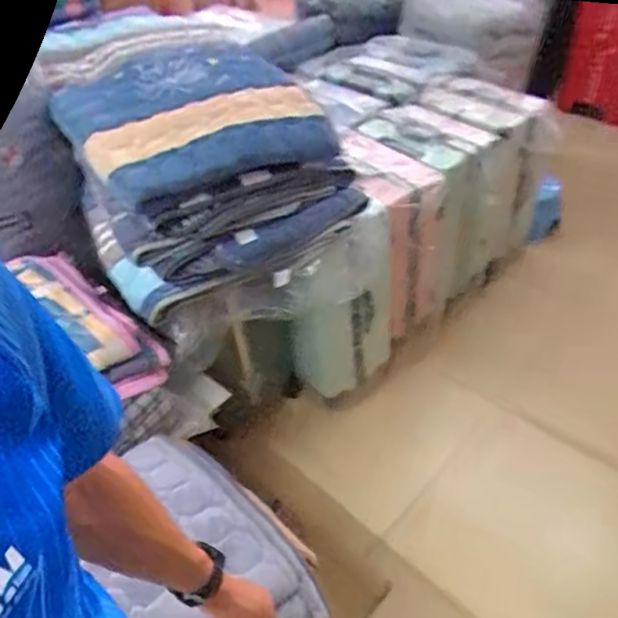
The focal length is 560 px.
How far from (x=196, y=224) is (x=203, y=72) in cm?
46.3

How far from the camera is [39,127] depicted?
53.75 inches

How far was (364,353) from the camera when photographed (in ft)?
5.83

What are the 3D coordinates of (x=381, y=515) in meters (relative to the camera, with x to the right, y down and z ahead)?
(0.252, 0.719, 1.951)

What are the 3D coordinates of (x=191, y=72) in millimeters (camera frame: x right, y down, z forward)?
(-305, -614, 1456)

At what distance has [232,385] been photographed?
5.442 ft

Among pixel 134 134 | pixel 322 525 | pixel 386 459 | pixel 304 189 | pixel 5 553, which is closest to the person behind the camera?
pixel 5 553

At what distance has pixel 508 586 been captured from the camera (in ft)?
5.85

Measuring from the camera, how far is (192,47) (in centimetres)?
153.5

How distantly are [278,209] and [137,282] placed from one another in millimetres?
378

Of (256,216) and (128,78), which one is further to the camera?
(128,78)

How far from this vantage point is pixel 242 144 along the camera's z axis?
4.139 ft

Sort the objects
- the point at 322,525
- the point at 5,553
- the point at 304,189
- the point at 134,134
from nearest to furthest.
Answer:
the point at 5,553, the point at 134,134, the point at 304,189, the point at 322,525

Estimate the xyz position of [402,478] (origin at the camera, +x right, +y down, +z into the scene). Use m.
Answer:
(0.340, 0.615, 2.039)

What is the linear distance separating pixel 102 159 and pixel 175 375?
52.6cm

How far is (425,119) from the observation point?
2.02 metres

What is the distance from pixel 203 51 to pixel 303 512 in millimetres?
1301

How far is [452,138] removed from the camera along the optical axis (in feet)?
6.17

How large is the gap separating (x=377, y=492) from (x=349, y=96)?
63.62 inches

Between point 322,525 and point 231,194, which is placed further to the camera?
point 322,525

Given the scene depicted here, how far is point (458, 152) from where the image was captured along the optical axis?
6.100 feet

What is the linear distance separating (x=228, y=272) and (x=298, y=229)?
192 millimetres

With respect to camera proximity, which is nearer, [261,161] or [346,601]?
[261,161]
